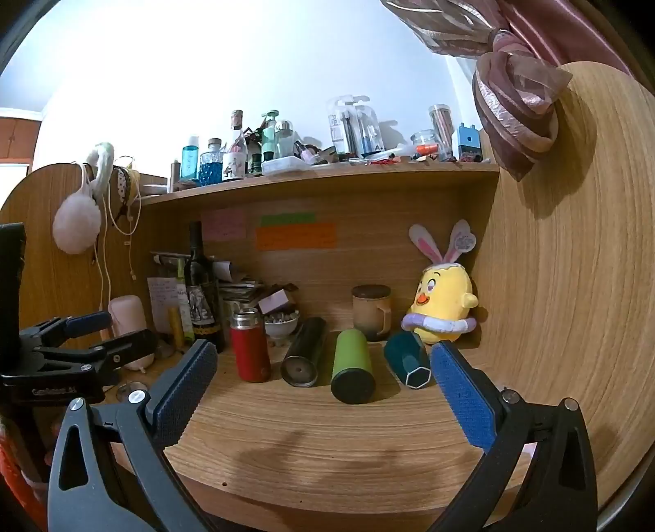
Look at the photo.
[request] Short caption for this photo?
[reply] Robot grippers facing a cluttered wooden desk
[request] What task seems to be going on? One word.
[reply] Tidying
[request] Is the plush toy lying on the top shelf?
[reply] No, it's on the desk
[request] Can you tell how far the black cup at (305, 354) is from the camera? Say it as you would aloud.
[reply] forty-one centimetres
